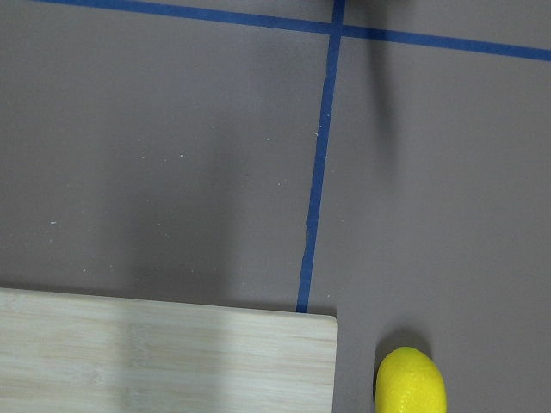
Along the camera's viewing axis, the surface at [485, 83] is 354 millimeters out.
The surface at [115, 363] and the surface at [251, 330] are 121 millimeters apart.
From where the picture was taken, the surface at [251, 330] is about 345 millimeters away.
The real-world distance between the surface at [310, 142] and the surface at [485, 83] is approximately 165 millimeters.
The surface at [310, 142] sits 356 millimeters from the camera.
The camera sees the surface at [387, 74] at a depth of 355 millimeters.
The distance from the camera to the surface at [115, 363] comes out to 345 millimeters.
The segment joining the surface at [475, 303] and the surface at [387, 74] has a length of 220 millimeters.
